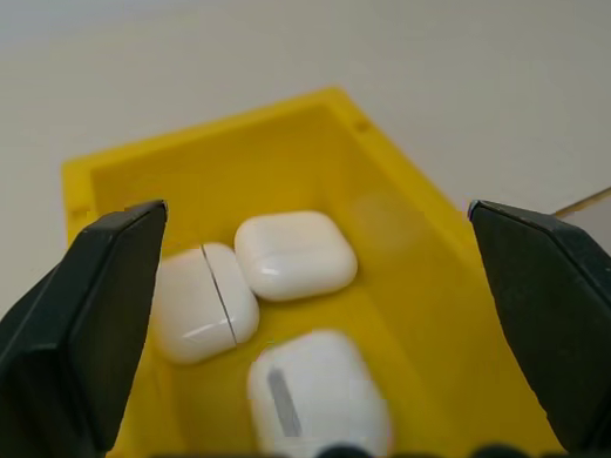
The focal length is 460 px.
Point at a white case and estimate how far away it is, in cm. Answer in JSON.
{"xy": [318, 395], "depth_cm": 14.9}
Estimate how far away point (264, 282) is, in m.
0.177
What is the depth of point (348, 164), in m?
0.184
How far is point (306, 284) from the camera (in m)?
0.180
